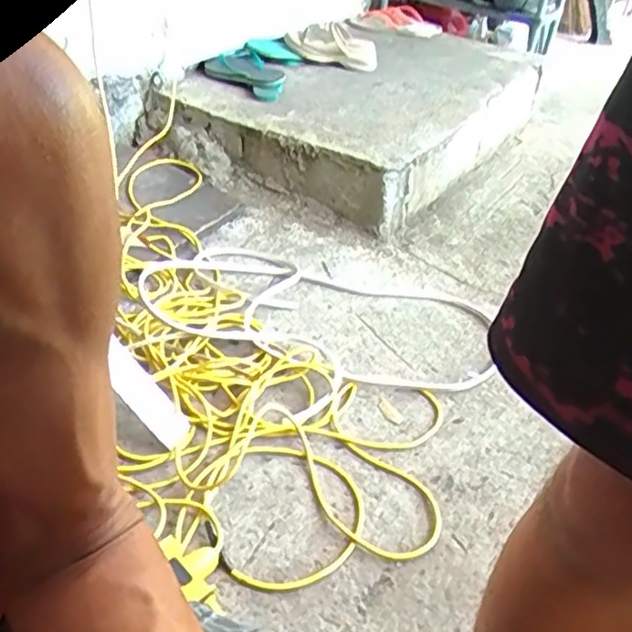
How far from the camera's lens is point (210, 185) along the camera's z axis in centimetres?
150.9

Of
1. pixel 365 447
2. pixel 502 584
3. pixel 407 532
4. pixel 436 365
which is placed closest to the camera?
pixel 502 584

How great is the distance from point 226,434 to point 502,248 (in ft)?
2.682

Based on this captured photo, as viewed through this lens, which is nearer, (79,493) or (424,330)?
(79,493)

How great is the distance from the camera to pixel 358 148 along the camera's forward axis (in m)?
1.417

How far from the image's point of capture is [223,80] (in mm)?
1636

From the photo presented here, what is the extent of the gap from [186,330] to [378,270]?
469mm

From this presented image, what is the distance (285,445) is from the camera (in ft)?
3.138

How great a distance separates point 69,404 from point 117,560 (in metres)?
0.105

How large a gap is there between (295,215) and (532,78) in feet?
3.285

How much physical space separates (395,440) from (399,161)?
63.6 cm

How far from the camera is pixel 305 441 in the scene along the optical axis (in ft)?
3.139

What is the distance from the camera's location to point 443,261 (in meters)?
1.412

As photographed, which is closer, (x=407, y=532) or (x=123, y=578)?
(x=123, y=578)

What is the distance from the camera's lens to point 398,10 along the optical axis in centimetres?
217.2

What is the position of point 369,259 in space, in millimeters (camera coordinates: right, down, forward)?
(112, -118, 1392)

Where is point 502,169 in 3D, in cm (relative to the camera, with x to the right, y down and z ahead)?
(53.1, -41.6, 188.1)

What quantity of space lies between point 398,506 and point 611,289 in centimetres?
75.0

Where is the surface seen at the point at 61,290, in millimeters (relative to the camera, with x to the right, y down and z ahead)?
(-97, -10, 252)

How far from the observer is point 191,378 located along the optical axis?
1015mm

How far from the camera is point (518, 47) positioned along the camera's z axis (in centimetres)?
232.6

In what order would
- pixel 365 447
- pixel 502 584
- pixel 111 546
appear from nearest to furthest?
pixel 111 546 < pixel 502 584 < pixel 365 447

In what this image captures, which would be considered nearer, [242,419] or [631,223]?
[631,223]
